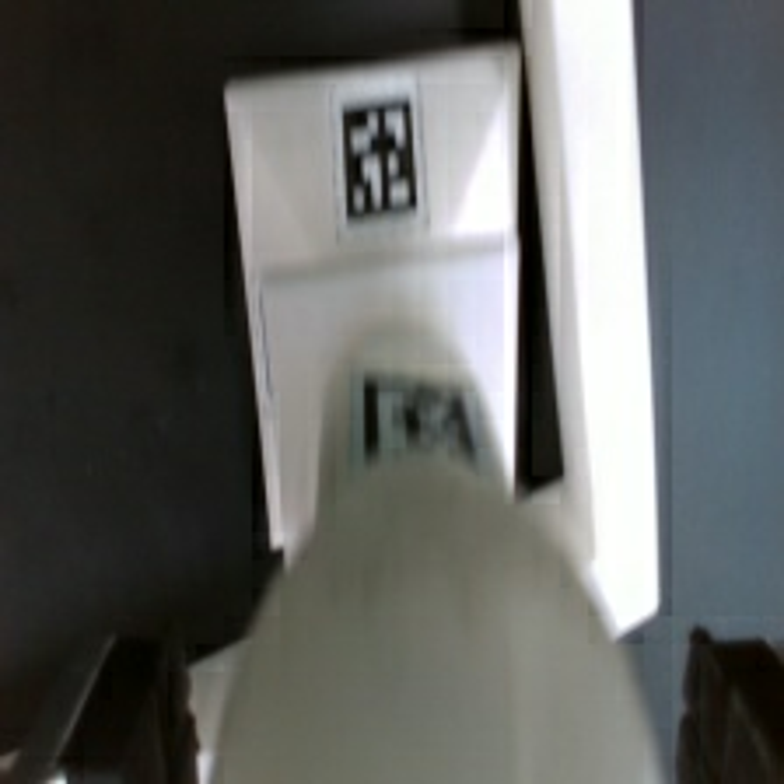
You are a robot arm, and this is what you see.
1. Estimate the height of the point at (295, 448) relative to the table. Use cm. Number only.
6.3
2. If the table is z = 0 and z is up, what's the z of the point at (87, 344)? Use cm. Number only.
0.0
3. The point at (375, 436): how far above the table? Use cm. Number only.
8.8
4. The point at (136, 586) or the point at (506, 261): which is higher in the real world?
point at (506, 261)
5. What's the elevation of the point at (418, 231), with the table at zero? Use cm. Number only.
2.4
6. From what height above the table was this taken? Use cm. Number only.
17.7
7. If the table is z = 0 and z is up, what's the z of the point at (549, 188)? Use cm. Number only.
3.0
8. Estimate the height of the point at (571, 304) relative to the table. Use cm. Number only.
3.2
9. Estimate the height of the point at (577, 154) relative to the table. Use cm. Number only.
3.2
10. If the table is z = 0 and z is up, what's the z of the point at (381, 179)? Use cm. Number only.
1.9
